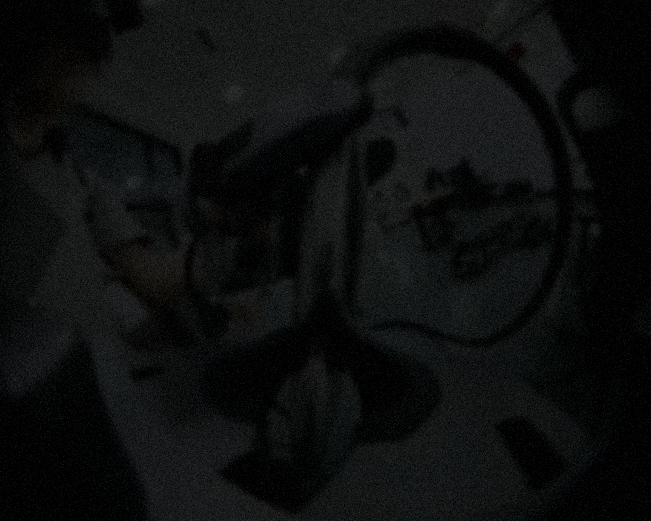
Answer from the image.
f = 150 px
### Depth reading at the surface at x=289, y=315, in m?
Around 2.19m

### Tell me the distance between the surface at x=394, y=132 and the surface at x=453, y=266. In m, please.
Around 4.59m

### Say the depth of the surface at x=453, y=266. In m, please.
Around 1.29m

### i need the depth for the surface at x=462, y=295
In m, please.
Around 1.01m

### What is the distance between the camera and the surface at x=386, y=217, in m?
Around 4.43m

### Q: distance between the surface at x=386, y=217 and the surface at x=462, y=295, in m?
Around 3.80m

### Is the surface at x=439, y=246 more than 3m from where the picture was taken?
No

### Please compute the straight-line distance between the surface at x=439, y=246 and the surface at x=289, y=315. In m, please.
Around 2.46m

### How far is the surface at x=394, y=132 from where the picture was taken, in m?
Around 3.70m

